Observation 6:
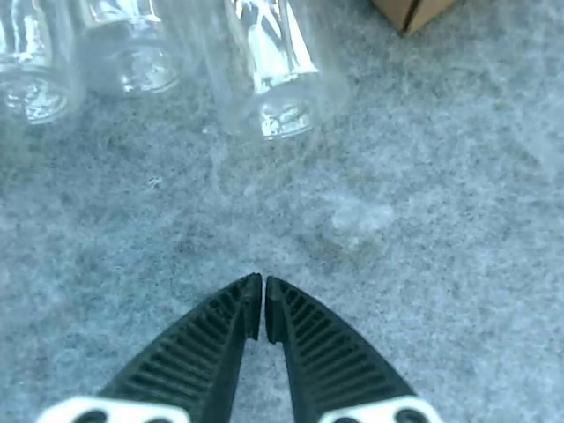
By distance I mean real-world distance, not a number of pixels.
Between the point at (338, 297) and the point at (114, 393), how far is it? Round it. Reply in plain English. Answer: Roughly 7 cm.
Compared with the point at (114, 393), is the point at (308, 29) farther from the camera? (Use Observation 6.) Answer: yes
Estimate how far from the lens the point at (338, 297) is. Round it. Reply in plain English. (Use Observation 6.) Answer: Looks like 13 cm.
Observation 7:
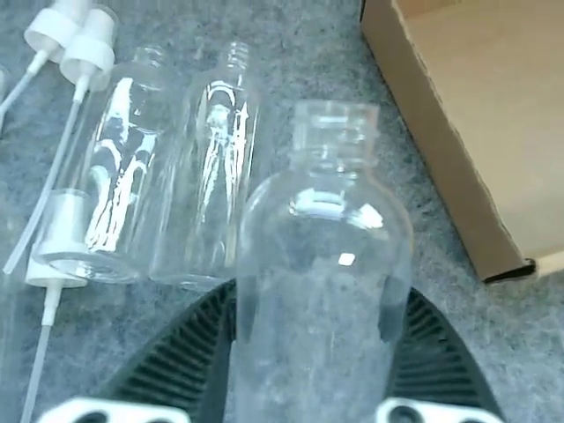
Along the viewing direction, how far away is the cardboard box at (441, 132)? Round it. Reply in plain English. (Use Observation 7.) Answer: The camera is 16 cm from the cardboard box at (441, 132).
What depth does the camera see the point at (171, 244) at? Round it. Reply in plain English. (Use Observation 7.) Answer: Its depth is about 18 cm.
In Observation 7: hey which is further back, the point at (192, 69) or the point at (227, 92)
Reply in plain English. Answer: The more distant is the point at (192, 69).
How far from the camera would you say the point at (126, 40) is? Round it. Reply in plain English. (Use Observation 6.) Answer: About 15 cm from the camera.
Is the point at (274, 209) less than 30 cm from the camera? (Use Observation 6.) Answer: yes
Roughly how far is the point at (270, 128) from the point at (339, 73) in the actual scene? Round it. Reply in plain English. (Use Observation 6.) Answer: Close to 3 cm.
